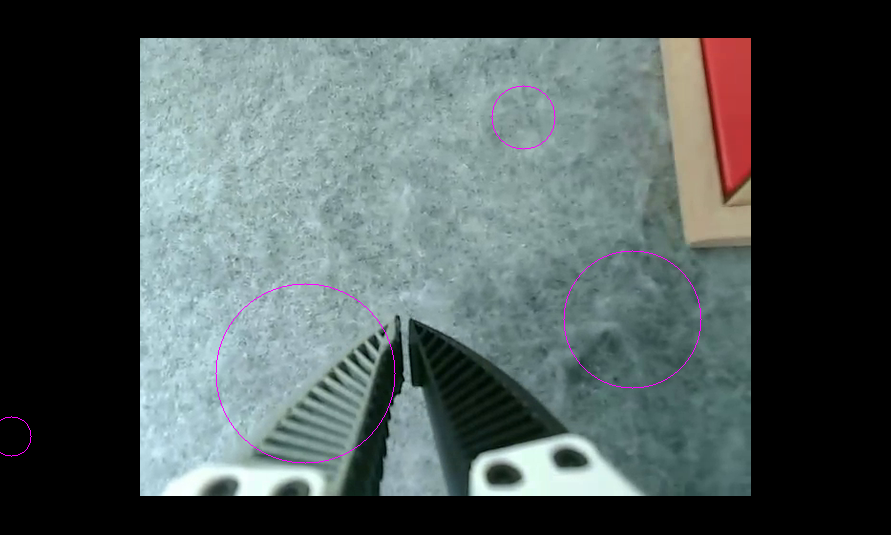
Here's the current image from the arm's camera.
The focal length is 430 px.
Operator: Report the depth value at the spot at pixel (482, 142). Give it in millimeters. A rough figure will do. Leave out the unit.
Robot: 158
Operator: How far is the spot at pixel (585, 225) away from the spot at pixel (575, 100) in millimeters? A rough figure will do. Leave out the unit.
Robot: 45
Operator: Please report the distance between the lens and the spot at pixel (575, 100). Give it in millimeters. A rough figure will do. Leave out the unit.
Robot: 153
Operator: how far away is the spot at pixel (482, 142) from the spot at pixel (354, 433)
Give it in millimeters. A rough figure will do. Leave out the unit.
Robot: 112
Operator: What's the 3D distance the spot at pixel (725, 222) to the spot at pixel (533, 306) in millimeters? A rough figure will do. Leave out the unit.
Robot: 63
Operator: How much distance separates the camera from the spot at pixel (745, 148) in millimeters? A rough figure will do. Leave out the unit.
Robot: 128
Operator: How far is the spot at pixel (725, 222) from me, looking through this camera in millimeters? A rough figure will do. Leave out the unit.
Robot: 131
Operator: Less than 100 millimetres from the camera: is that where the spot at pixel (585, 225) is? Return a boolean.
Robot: false
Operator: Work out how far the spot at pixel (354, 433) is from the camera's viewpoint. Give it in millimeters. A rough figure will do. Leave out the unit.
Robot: 84
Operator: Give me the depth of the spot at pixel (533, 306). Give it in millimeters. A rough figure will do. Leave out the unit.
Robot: 148
